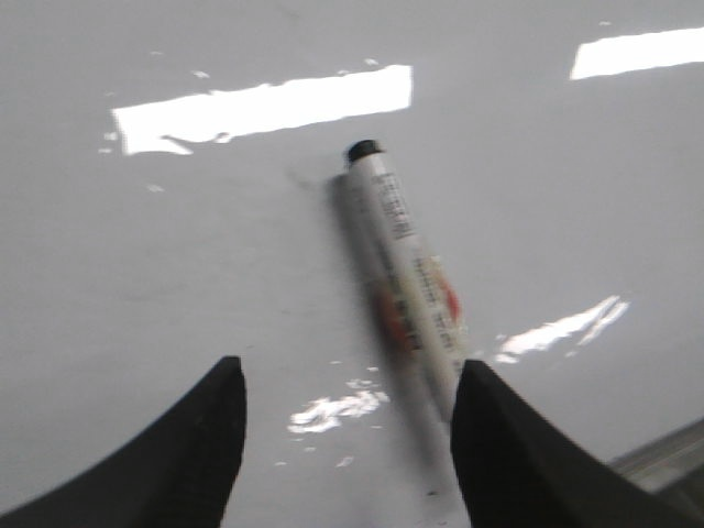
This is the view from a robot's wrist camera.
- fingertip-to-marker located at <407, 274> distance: 8.5 centimeters
